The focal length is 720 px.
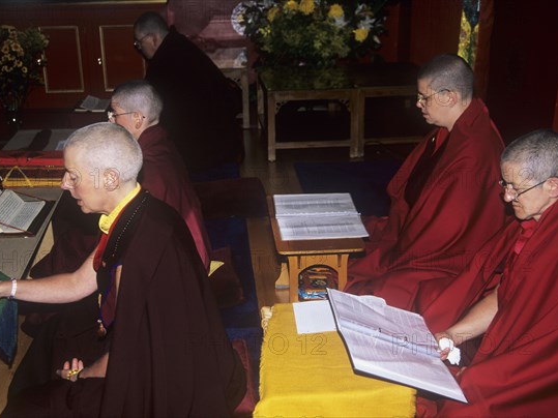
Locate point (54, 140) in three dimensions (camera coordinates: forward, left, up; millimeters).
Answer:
(5158, 1594, 488)

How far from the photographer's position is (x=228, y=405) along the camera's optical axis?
264 centimetres

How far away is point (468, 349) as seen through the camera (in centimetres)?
303

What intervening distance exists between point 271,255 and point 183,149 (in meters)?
1.98

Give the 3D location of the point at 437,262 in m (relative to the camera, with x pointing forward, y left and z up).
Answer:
(3.59, -0.79, -0.26)

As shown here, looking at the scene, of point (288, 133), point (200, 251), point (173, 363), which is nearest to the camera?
point (173, 363)

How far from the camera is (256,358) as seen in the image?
11.9ft

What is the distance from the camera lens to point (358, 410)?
239cm

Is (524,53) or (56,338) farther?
(524,53)

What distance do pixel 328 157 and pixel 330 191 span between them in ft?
3.47

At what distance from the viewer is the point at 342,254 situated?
362cm

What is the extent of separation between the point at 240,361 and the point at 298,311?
32 cm

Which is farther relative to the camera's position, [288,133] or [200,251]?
[288,133]

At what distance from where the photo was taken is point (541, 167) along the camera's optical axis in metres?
2.57

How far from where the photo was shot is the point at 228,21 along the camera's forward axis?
8648 mm

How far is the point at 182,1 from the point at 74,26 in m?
1.33

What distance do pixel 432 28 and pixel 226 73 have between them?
98.4 inches

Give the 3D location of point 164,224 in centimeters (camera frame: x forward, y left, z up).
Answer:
(255, 40, -5)

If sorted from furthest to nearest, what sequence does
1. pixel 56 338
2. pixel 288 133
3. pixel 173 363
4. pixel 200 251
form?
pixel 288 133 → pixel 200 251 → pixel 56 338 → pixel 173 363

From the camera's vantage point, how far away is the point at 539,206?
8.57 ft

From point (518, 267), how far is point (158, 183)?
5.79 feet

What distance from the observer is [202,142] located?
6543 mm

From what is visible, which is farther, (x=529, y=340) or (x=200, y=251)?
(x=200, y=251)
